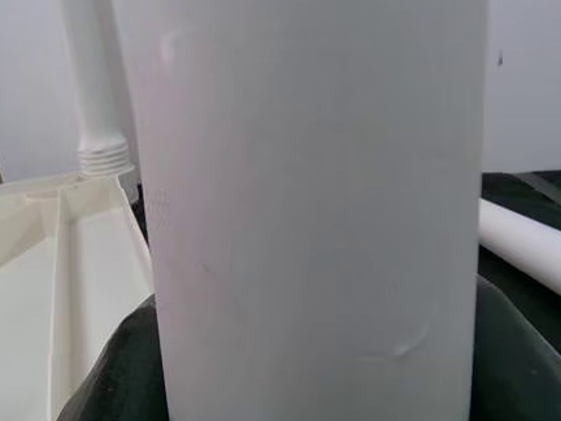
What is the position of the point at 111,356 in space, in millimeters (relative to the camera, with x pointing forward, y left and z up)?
(62, 21, -18)

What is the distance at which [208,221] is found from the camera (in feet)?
0.176

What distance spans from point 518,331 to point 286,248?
3.3cm

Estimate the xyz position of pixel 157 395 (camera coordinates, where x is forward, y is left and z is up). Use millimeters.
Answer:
(59, 14, -21)

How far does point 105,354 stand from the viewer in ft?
0.208

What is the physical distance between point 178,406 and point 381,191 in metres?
0.033

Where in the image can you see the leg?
[318, 237]

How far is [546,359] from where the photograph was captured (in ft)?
0.200

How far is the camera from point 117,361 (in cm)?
6.1

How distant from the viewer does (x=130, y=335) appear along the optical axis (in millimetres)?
65

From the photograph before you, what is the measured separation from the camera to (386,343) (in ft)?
0.176

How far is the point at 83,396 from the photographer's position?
0.058 m

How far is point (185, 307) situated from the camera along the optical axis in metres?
0.056

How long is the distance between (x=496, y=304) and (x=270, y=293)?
0.111 ft
